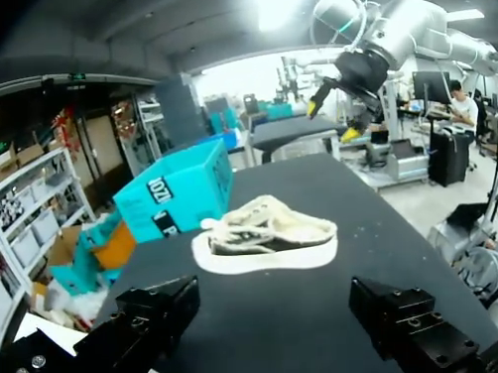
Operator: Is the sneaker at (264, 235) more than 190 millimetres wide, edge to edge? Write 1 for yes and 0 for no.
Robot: 0
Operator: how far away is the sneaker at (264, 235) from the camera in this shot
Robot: approximately 307 millimetres
